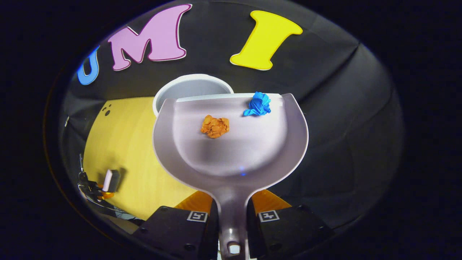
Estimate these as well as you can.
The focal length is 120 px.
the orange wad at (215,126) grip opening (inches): 1.6
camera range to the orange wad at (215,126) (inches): 6.3
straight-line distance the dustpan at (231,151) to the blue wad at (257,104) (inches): 3.5
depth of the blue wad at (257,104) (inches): 6.5
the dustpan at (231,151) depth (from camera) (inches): 6.3
